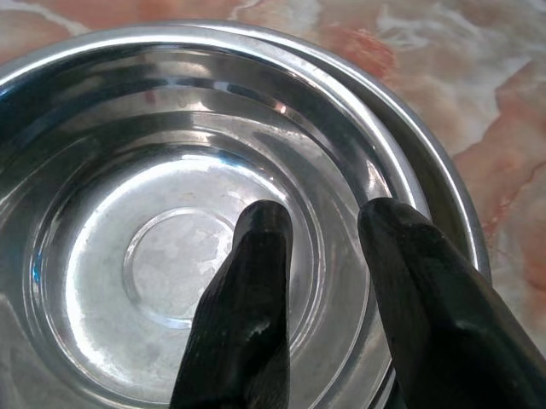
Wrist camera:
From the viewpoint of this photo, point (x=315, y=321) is 12 cm away.
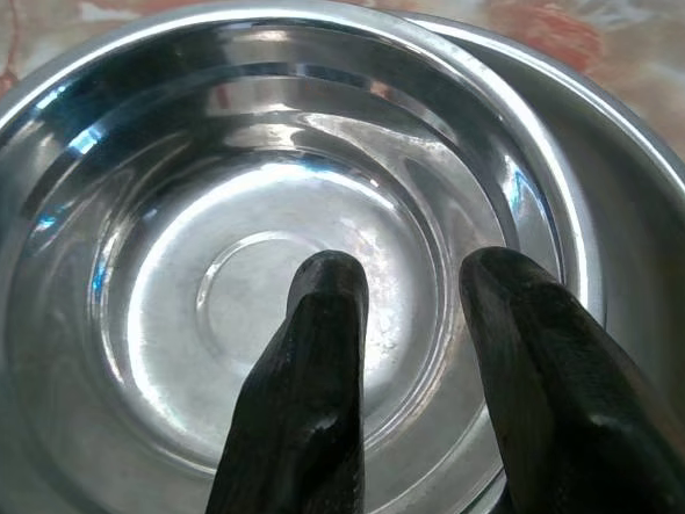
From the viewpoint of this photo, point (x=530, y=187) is 11 cm away.
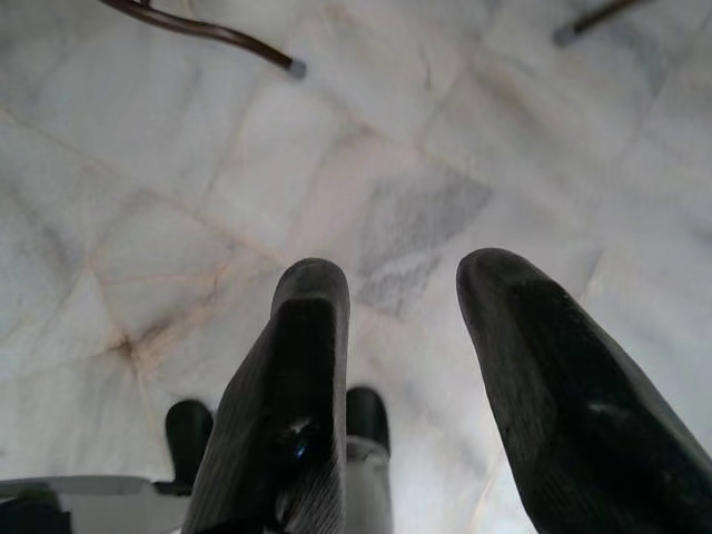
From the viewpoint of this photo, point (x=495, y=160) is 68 cm away.
